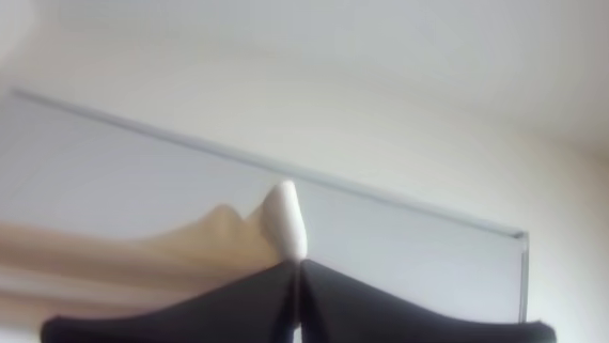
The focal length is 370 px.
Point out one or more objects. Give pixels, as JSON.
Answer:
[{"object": "t-shirt", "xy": [33, 281]}]

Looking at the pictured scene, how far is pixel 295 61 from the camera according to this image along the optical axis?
1.15m

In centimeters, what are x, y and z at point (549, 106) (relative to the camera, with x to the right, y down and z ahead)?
(79.2, -21.1, 98.1)

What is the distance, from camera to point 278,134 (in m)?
1.00

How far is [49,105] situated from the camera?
39.62 inches

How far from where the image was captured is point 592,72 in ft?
2.70

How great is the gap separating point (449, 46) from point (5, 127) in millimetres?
1459

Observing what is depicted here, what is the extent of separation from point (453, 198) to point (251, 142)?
1.869 feet

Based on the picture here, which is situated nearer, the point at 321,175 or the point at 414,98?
the point at 321,175

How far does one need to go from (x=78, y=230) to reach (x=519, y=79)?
131.5 centimetres

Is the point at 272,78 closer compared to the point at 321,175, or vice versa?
the point at 321,175

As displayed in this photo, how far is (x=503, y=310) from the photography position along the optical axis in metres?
0.79

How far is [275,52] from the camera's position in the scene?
1.15 m

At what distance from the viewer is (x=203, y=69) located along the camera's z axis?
110.9 cm

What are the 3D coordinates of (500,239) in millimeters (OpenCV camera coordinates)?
(535, 186, 889)

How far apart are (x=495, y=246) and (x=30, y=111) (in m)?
1.51

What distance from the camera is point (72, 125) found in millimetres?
970
